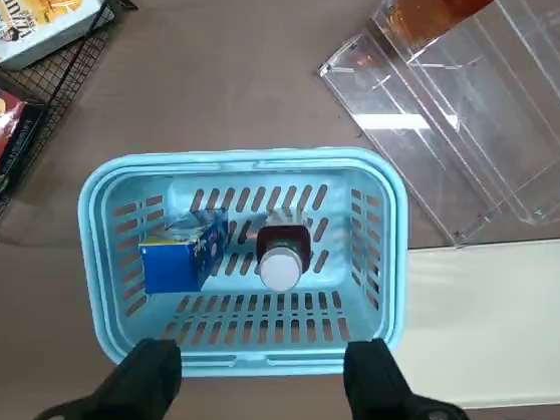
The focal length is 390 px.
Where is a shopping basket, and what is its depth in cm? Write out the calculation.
Position in the image: (254, 362)
Endpoints: (85, 267), (408, 258)
Span in pixels = √((408 - 85)² + (267 - 258)²) = 323 px
Actual span ≈ 32.2 cm
Depth = focal length × actual span / span in pixels = 390 × 32.2 / 323 = 38.9 cm
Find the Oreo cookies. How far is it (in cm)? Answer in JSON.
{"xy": [177, 262], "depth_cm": 38.4}
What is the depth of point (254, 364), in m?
0.413
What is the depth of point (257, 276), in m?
0.572
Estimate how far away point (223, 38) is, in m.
0.511
